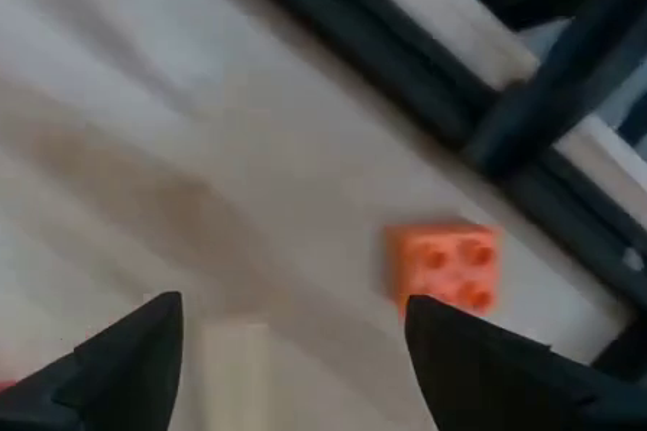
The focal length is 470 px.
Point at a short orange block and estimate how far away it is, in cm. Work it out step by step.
Pixel: (443, 263)
Endpoints: (384, 269), (499, 267)
Size in pixels = √((499 − 384)² + (269 − 267)²) = 115 px
Actual size ≈ 4.1 cm
Depth = focal length × actual size / size in pixels = 470 × 4.1 / 115 = 16.8 cm
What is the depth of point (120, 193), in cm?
17.4
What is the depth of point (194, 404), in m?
0.194
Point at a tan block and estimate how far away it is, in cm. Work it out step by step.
Pixel: (236, 382)
Endpoints: (204, 407), (272, 404)
Size in pixels = √((272 − 204)² + (407 − 404)²) = 68 px
Actual size ≈ 2.8 cm
Depth = focal length × actual size / size in pixels = 470 × 2.8 / 68 = 19.4 cm
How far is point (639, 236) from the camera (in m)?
0.171
